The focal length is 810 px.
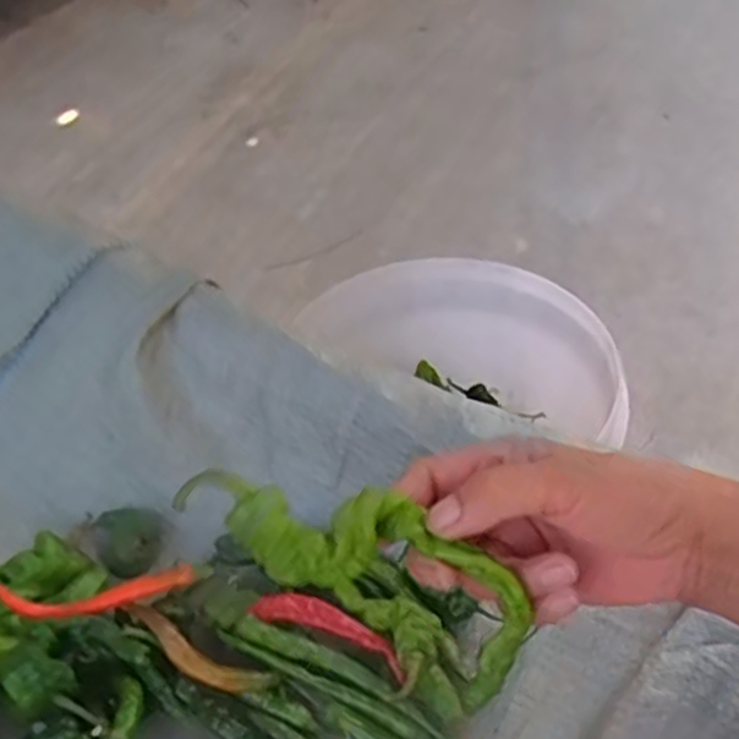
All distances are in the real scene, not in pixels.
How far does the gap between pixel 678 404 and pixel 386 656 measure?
916 millimetres

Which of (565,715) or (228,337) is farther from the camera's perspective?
(228,337)

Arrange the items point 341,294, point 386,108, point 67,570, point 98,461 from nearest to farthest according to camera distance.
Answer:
point 67,570, point 98,461, point 341,294, point 386,108

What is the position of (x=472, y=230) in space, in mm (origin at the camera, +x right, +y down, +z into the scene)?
(188, -251, 1478)

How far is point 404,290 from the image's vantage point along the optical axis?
707 millimetres

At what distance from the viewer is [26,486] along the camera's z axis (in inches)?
19.51

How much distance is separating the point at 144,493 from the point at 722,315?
112.8cm

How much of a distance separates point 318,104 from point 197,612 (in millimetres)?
1647

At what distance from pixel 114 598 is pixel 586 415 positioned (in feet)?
1.258

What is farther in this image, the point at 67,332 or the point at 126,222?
the point at 126,222

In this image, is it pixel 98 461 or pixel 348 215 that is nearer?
pixel 98 461

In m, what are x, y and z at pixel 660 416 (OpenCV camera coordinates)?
(0.423, 0.069, 1.174)

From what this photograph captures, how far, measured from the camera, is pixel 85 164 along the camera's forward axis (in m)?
1.756

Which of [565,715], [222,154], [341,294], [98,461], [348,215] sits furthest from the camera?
[222,154]

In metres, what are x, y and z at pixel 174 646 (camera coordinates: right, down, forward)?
(-0.098, 0.139, 0.406)

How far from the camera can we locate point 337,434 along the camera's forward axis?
0.476 m

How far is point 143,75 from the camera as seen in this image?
2.112 meters

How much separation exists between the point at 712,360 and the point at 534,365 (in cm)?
65.6

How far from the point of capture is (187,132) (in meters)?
1.843

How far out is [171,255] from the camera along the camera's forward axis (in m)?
1.524

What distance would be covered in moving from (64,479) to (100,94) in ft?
5.852

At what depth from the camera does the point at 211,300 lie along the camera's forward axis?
19.23 inches

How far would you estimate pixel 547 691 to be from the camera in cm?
41.2
